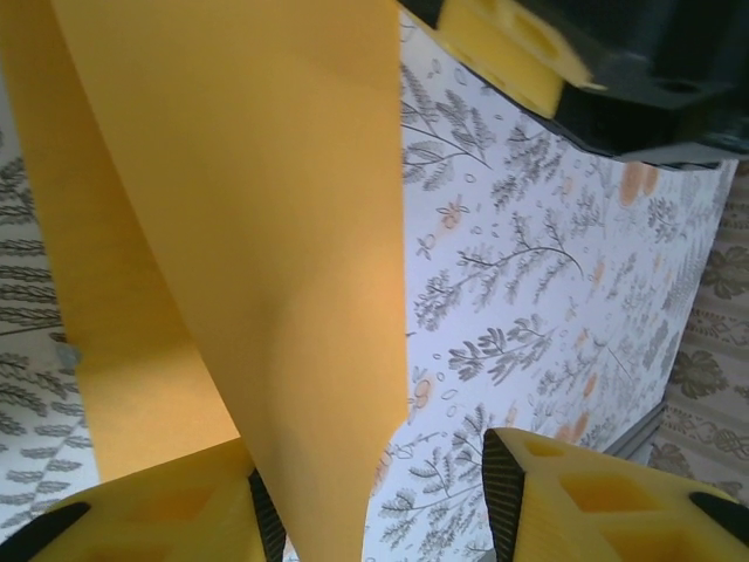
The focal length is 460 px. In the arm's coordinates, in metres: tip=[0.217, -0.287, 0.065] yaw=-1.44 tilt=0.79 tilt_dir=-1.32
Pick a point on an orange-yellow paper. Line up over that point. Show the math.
Orange-yellow paper: pixel (246, 114)
Spot straight below the gripper: (254, 359)
Error right in the image ~ 0.005 m
Error up in the image ~ 0.065 m
Image right, in the arm's axes = (cos(yaw), sin(yaw)) = (cos(-1.44), sin(-1.44)) = (0.130, -0.991)
Image up, in the arm's axes = (-sin(yaw), cos(yaw)) = (0.991, 0.130)
Move = error right * image right + error up * image up = 0.005 * (0.130, -0.991) + 0.065 * (0.991, 0.130) = (0.065, 0.003) m
New position = tip + move = (0.217, -0.287) + (0.065, 0.003) = (0.282, -0.284) m
Distance to move = sqrt(0.065**2 + 0.003**2) = 0.065 m
Lined up before moving (within 0.02 m)? 0.065 >= 0.02, so no
